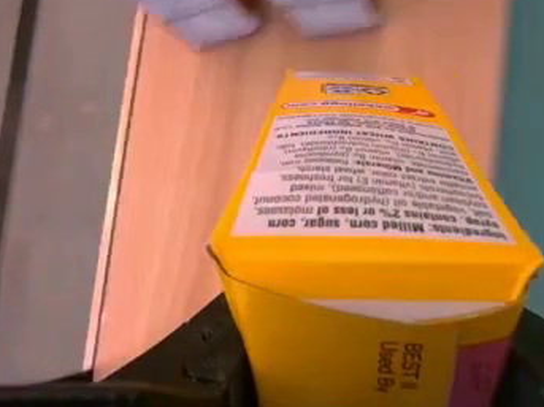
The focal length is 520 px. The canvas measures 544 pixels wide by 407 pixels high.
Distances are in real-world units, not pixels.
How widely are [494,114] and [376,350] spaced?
190 mm

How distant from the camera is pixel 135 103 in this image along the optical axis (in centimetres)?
29.5

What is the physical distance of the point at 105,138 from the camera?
1.45 m

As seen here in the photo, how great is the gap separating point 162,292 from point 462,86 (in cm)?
18.4

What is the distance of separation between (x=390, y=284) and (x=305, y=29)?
0.21m

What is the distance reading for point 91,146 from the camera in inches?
57.80

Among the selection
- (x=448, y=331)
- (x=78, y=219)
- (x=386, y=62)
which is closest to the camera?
(x=448, y=331)

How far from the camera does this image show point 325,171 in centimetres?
8.0

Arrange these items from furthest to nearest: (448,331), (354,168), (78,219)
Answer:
(78,219)
(354,168)
(448,331)

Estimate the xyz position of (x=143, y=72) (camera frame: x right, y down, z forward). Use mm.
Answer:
(-72, -75, 294)

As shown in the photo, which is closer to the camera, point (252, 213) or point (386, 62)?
point (252, 213)

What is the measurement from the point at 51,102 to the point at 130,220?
4.604 feet

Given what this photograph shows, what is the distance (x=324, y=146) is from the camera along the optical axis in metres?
0.09

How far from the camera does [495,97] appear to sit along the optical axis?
0.22 meters

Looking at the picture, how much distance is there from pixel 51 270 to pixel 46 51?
650 millimetres

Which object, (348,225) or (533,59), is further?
(533,59)

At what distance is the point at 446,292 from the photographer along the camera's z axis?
61mm

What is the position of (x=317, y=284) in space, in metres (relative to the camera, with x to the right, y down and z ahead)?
(0.006, 0.010, 0.062)

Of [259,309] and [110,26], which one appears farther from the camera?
[110,26]

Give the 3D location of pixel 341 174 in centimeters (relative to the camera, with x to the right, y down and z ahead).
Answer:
(1.1, -0.4, 7.9)

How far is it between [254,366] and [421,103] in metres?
0.07

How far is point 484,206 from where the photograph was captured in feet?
0.24

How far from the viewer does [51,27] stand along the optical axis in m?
1.57
